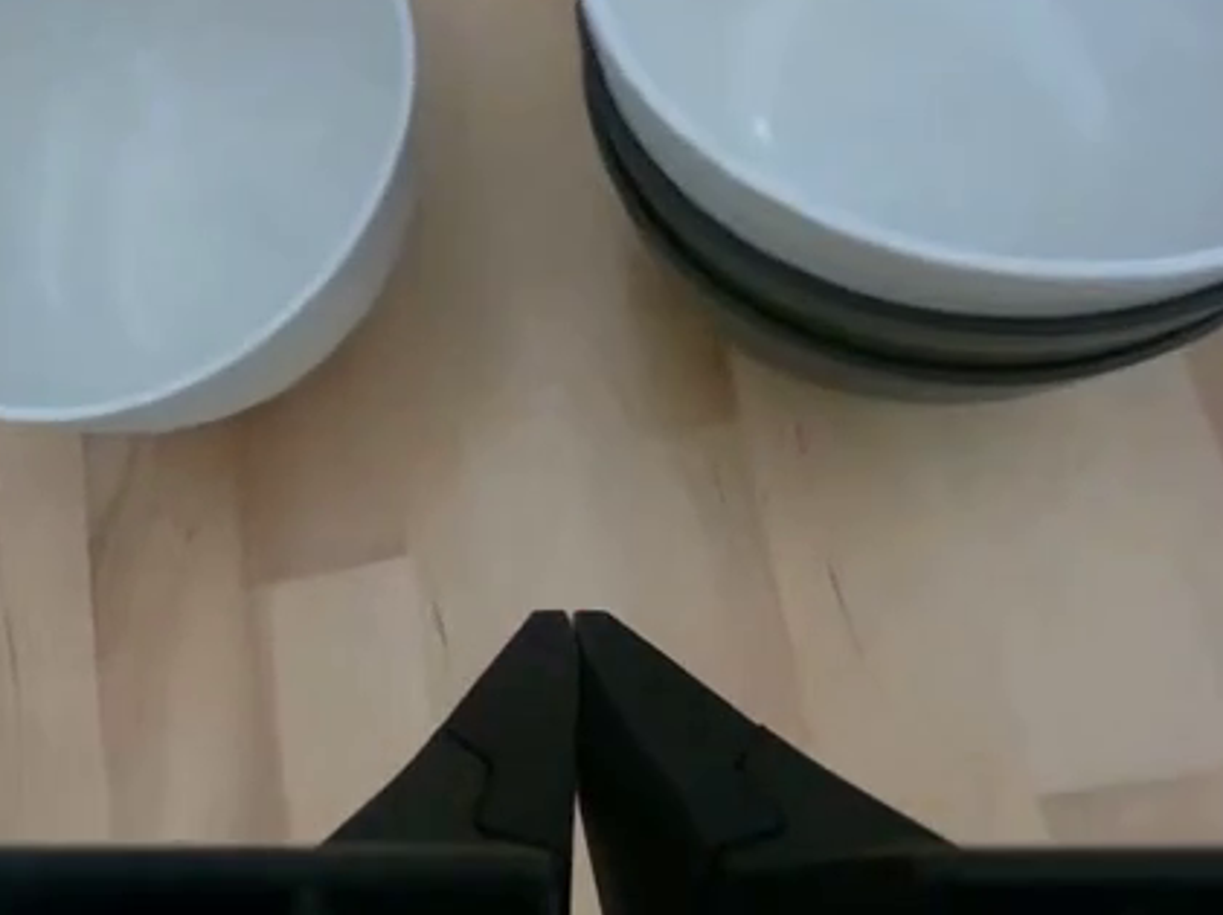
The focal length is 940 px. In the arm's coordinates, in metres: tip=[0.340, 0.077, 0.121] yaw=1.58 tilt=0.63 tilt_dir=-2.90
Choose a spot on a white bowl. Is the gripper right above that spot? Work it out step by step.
White bowl: at (108, 146)
Going straight down, the gripper lands at: (624, 689)
Gap right in the image ≈ -0.140 m
Gap up in the image ≈ 0.151 m
Image right, in the arm's axes = (cos(yaw), sin(yaw)) = (cos(1.58), sin(1.58)) = (-0.009, 1.000)
Image up, in the arm's axes = (-sin(yaw), cos(yaw)) = (-1.000, -0.009)
Move = gap right × image right + gap up × image up = -0.140 × (-0.009, 1.000) + 0.151 × (-1.000, -0.009) = (-0.150, -0.141) m
Goal = tip + move = (0.340, 0.077) + (-0.150, -0.141) = (0.190, -0.064) m
Length of the move = √((-0.150)² + (-0.141)²) = 0.206 m
Lined up (within 0.02 m)? 0.206 ≥ 0.02, so no
